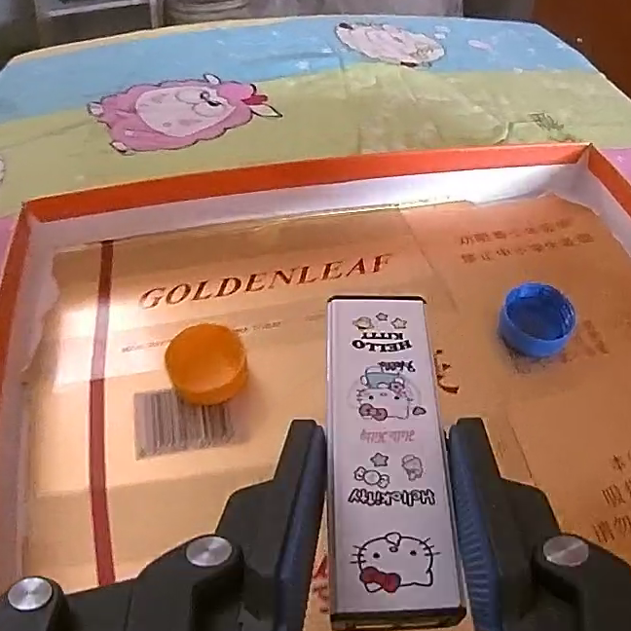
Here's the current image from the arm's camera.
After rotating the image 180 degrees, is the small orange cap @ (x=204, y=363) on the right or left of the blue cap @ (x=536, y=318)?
Right.
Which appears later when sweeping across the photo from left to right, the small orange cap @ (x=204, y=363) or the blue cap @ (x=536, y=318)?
The blue cap.
